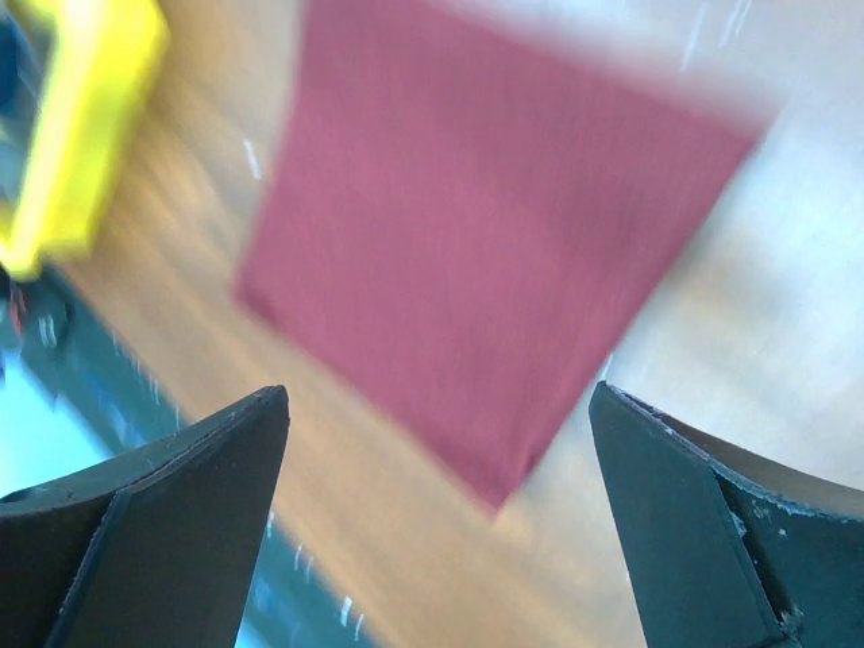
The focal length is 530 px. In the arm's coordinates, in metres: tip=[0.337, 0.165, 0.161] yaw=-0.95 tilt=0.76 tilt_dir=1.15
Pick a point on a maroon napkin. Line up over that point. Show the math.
Maroon napkin: pixel (481, 203)
Going straight down, the gripper lands at: (569, 302)
Gap right in the picture ≈ -0.053 m
Gap up in the picture ≈ 0.053 m
Picture right, in the arm's axes = (cos(yaw), sin(yaw)) = (cos(-0.95), sin(-0.95)) = (0.582, -0.813)
Picture up, in the arm's axes = (-sin(yaw), cos(yaw)) = (0.813, 0.582)
Move = gap right · picture right + gap up · picture up = -0.053 · (0.582, -0.813) + 0.053 · (0.813, 0.582) = (0.012, 0.074) m
Target = tip + move = (0.337, 0.165) + (0.012, 0.074) = (0.349, 0.239) m
Length of the move = √(0.012² + 0.074²) = 0.075 m
Lined up to begin with (within 0.02 m)? 0.075 ≥ 0.02, so no
